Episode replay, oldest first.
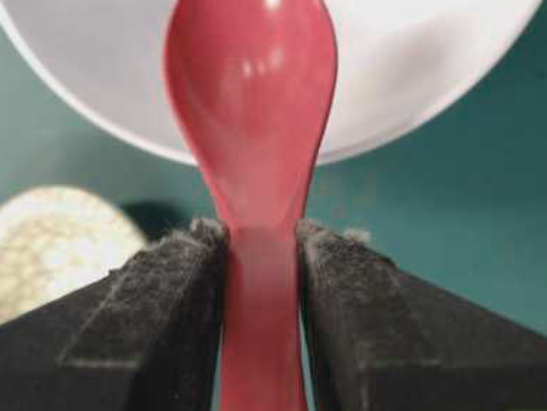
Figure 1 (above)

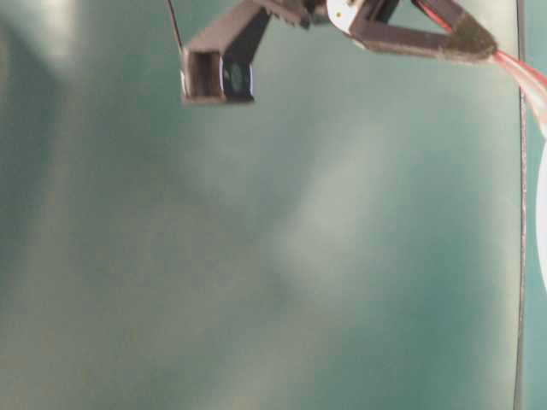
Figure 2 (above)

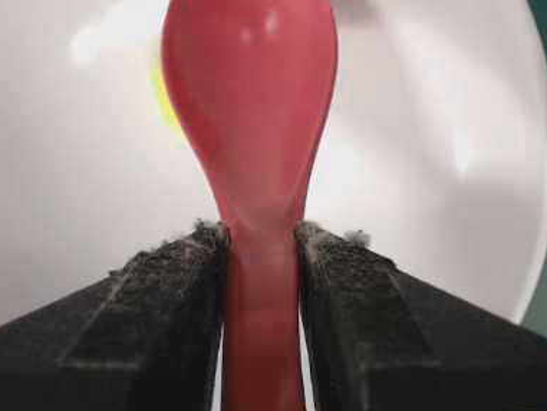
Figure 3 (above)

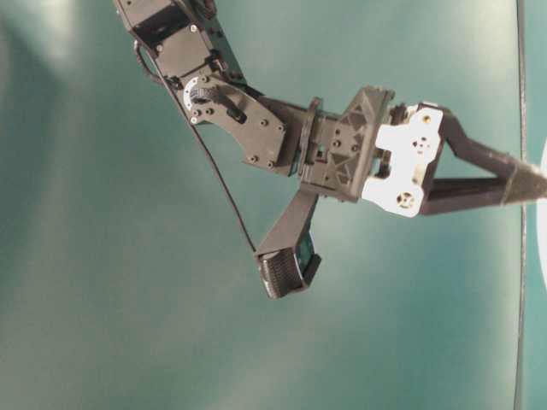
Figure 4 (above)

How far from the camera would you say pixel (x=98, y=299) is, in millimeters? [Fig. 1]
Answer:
108
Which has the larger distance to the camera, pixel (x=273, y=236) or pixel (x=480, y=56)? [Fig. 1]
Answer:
pixel (x=480, y=56)
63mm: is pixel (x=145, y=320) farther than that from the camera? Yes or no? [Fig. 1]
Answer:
Yes
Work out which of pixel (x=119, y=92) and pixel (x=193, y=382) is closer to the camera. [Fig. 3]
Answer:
pixel (x=193, y=382)
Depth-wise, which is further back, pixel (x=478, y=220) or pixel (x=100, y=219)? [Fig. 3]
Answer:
pixel (x=100, y=219)
